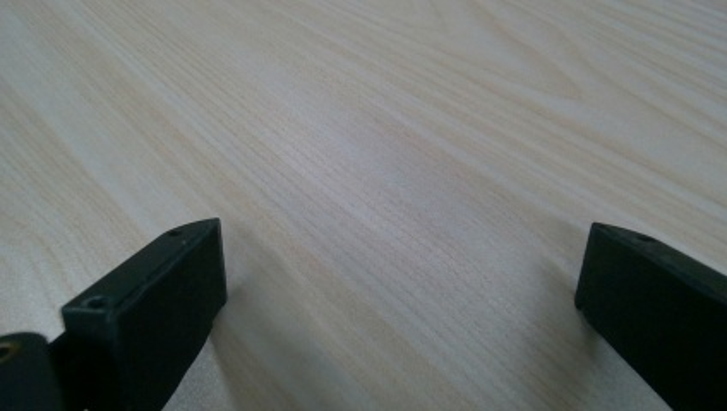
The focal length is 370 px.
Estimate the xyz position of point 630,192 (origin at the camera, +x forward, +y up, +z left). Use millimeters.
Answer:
(113, 4, -81)

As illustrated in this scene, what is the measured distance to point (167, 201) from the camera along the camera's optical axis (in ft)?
0.37

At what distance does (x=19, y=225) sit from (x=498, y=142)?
5.80 inches

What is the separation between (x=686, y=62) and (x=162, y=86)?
0.19m

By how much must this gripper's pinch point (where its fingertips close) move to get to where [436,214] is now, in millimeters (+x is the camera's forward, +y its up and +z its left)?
(-3, 4, -13)

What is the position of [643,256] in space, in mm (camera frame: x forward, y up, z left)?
(68, -9, -52)

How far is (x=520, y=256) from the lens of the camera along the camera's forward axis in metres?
0.10

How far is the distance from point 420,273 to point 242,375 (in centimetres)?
5.2

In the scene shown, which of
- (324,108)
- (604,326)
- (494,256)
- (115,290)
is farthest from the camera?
(324,108)

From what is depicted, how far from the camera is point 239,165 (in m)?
0.12

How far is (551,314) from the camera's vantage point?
0.10 meters

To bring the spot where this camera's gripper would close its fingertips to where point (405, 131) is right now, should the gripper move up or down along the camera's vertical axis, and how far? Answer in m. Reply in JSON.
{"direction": "up", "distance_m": 0.031}

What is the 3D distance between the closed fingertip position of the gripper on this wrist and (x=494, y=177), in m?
0.04

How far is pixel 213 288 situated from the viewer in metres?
0.08

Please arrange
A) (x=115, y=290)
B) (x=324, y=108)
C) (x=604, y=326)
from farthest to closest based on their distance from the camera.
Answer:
(x=324, y=108) → (x=604, y=326) → (x=115, y=290)

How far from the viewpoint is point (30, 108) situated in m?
0.13

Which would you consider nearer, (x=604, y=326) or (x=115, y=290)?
(x=115, y=290)

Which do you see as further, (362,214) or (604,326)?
(362,214)

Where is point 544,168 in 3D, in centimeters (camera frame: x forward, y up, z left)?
(11.7, 1.2, -5.7)

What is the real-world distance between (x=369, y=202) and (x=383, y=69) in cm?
5.5

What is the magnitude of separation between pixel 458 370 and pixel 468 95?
0.295 feet

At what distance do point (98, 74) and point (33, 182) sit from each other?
0.153 ft

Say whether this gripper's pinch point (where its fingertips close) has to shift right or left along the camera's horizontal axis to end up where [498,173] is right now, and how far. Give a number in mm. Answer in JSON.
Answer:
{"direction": "right", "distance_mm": 33}

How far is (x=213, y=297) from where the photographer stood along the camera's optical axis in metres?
0.08

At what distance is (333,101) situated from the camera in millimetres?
129

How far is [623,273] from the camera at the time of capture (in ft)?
0.24
